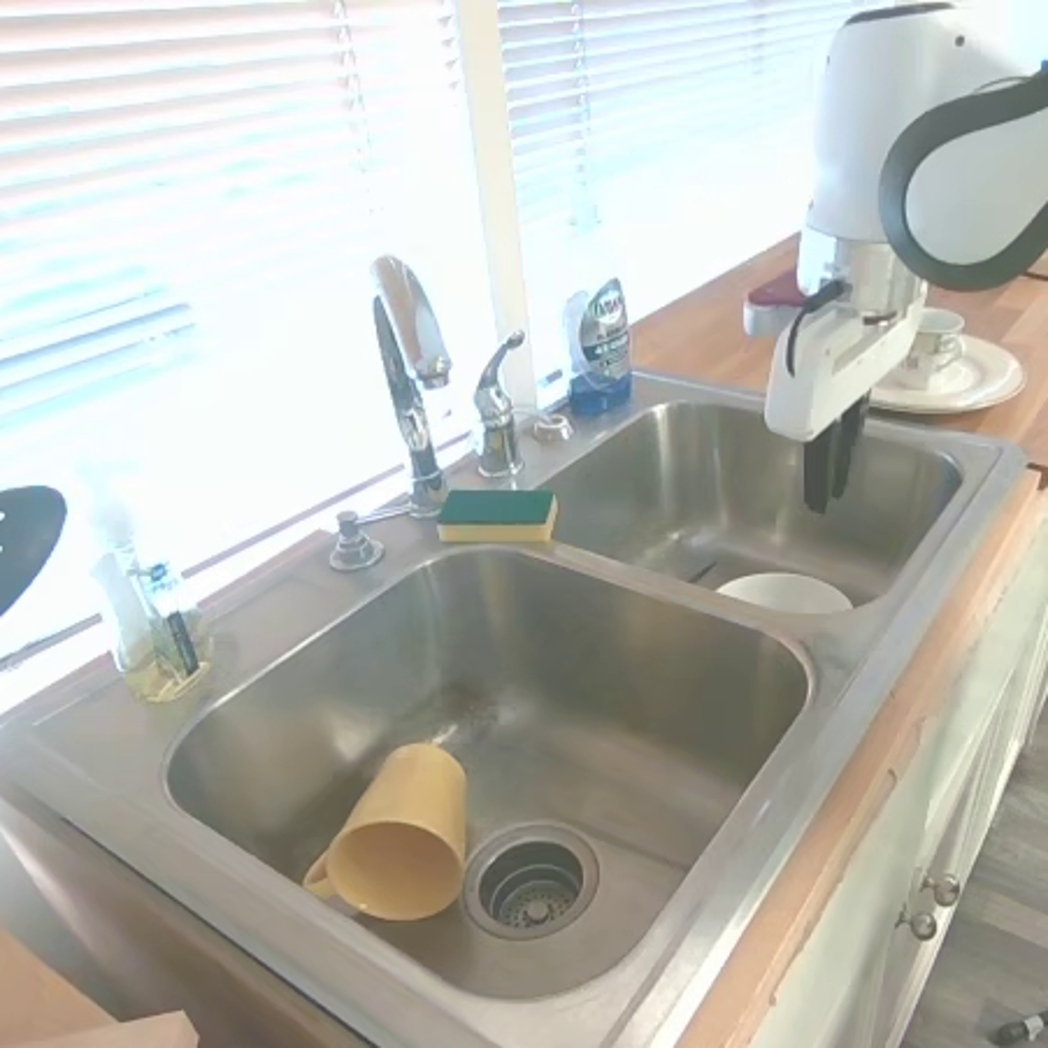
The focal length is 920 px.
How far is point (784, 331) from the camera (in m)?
0.616
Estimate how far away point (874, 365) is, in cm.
70.0
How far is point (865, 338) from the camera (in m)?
0.671
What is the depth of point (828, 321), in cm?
62.0
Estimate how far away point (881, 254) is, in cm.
60.9
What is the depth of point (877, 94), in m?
0.558
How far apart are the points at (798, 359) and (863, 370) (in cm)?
9.4
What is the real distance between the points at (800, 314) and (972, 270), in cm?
12.2
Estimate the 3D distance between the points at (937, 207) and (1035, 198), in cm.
4.8
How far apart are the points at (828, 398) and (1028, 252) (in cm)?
17.7
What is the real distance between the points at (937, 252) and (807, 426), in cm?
15.5
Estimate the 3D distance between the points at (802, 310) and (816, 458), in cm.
14.2
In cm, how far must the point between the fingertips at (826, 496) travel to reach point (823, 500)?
3.3
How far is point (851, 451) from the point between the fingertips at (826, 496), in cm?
4.2
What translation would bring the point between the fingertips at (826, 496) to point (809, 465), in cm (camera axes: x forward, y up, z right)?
-4.6, 2.0, -2.1
